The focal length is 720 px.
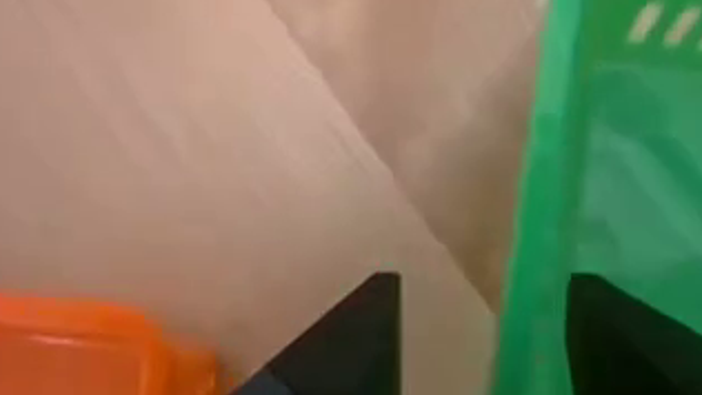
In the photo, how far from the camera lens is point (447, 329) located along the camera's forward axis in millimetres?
152

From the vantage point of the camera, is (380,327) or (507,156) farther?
(507,156)

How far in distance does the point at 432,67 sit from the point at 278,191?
0.044 m

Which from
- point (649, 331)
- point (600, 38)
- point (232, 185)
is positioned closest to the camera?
point (649, 331)

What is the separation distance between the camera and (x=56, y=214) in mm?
172

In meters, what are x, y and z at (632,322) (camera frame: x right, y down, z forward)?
(0.033, 0.015, 0.082)

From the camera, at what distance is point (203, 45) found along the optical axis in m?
0.168

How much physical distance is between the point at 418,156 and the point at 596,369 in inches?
2.88

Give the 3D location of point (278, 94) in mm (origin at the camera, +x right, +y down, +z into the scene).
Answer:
(-16, -23, 164)

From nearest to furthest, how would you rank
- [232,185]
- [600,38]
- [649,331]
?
[649,331]
[600,38]
[232,185]

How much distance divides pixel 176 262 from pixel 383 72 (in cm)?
6.3

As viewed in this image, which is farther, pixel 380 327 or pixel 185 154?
pixel 185 154

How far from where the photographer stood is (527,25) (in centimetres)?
15.4

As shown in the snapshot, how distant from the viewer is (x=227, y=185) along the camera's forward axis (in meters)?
0.165

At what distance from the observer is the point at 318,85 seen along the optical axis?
0.162m

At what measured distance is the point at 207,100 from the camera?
167 mm

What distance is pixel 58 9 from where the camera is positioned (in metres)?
0.176

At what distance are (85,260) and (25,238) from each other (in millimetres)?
16

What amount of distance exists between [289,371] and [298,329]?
0.089 metres

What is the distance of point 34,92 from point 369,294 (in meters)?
0.120

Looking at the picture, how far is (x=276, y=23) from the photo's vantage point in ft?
0.543

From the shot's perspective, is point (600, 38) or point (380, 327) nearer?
point (380, 327)

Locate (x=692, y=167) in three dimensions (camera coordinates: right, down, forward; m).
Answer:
(0.073, -0.006, 0.147)
